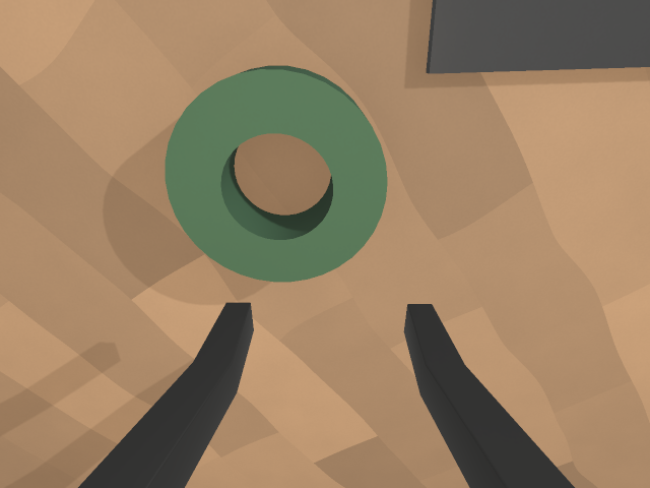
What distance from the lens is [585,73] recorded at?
110 mm

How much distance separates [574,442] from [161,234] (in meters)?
0.226

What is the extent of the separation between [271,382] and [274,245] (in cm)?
8.4

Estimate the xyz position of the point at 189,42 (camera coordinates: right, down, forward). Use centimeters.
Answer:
(-3.8, -5.7, 10.5)

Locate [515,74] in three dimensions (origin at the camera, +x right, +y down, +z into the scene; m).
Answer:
(0.057, -0.050, 0.110)

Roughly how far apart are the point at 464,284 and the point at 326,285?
0.054 m

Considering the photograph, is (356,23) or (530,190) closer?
(356,23)

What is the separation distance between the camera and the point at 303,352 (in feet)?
0.529

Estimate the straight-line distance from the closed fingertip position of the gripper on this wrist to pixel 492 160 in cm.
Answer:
7.5

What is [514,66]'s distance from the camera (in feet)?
0.347

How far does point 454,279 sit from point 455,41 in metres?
0.082

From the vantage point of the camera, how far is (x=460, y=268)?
0.467 ft

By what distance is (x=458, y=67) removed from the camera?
0.347ft

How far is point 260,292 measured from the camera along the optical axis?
14.6cm

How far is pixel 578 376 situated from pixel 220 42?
0.199 metres

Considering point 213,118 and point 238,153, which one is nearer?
point 213,118

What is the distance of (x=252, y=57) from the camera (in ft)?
0.351

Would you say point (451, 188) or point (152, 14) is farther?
point (451, 188)

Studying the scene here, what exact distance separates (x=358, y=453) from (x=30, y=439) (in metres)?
0.166

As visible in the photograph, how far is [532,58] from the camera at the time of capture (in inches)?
4.13

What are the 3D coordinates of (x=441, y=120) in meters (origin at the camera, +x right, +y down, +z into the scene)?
(0.036, -0.039, 0.116)

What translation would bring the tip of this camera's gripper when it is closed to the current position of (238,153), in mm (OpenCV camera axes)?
(-29, -50, 18)

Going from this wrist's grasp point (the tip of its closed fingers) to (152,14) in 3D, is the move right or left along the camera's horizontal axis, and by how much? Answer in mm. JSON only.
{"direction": "left", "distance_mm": 48}

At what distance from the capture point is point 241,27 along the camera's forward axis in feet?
0.340
